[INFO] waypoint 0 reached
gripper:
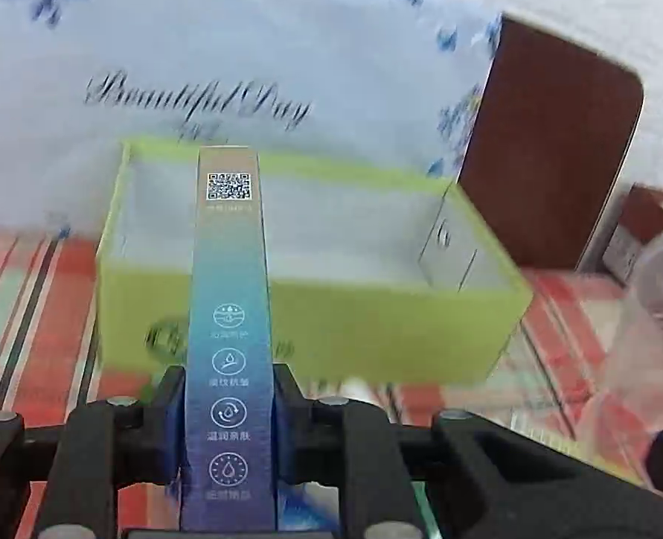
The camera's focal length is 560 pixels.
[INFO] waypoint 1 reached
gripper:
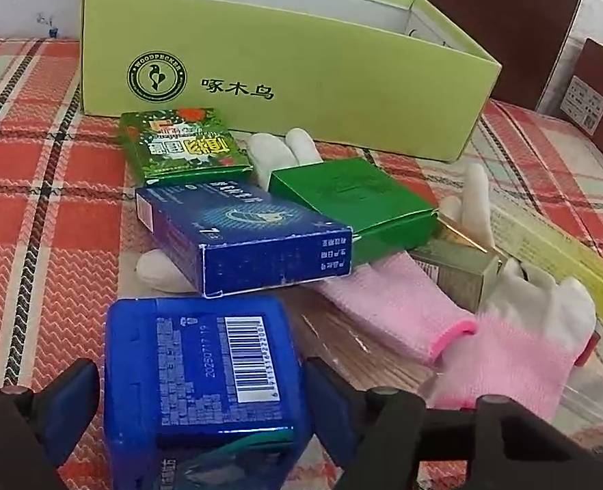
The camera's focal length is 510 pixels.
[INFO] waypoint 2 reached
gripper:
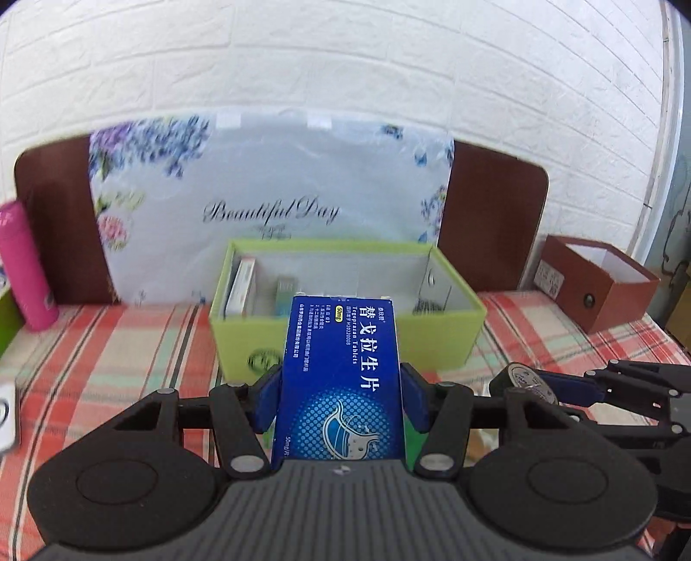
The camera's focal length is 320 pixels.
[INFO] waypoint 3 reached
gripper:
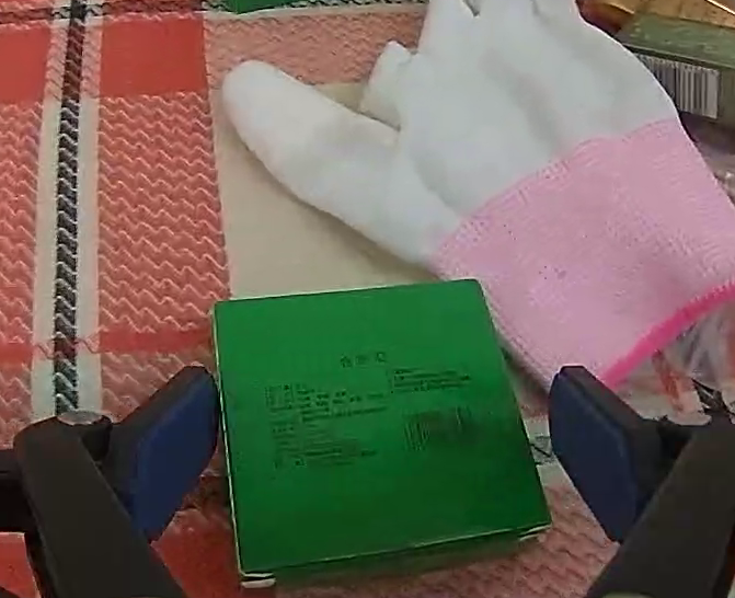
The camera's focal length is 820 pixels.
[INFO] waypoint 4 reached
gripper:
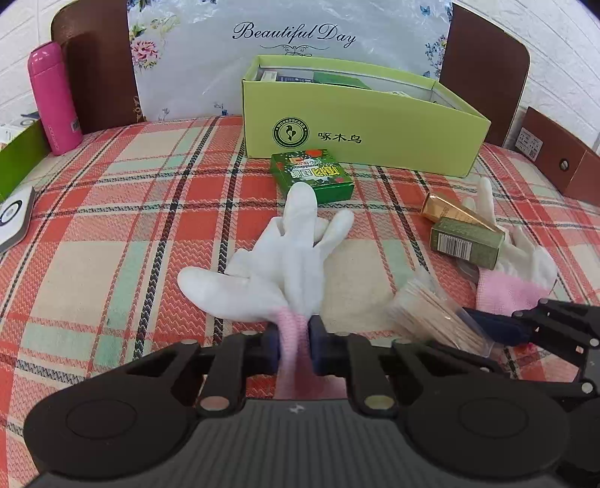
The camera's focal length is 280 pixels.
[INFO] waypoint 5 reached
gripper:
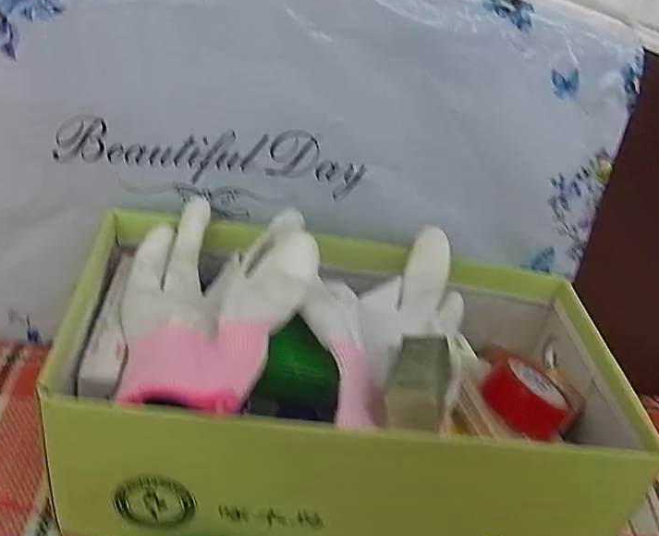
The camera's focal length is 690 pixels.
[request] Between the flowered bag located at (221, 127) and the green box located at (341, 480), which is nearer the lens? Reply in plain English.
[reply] That's the green box.
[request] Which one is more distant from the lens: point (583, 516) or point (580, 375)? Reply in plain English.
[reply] point (580, 375)
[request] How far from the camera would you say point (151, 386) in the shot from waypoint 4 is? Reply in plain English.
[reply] 61 millimeters, roughly.
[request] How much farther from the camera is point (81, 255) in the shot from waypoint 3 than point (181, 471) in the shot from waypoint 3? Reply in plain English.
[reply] It's 67 millimeters farther away.
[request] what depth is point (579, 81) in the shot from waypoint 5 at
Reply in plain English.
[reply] Its depth is about 374 millimeters.
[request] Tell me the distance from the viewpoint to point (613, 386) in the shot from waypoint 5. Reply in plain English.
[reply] Around 334 millimeters.
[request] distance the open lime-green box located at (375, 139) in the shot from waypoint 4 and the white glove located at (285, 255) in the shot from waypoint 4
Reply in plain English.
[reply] It's about 181 millimeters.
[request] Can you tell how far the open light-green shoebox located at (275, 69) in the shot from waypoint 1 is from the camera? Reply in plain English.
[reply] I'd estimate 297 millimeters.
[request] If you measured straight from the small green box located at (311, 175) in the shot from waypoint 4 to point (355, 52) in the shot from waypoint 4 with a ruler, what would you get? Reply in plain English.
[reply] 249 millimeters
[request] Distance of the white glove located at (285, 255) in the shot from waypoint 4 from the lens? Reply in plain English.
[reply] 165 millimeters.
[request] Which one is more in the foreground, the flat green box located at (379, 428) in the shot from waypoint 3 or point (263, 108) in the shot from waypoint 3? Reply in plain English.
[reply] The flat green box located at (379, 428) in the shot from waypoint 3, by the look of it.
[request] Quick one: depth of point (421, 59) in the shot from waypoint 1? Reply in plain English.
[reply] Point (421, 59) in the shot from waypoint 1 sits about 307 millimeters away.
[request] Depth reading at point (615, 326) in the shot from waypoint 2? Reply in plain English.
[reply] About 456 millimeters.
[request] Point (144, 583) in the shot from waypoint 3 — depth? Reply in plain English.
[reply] Roughly 71 millimeters.
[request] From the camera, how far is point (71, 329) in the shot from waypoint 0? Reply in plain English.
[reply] The camera is 340 millimeters from point (71, 329) in the shot from waypoint 0.
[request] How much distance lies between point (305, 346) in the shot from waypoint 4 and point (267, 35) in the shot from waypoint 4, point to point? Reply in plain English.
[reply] Roughly 386 millimeters in a straight line.
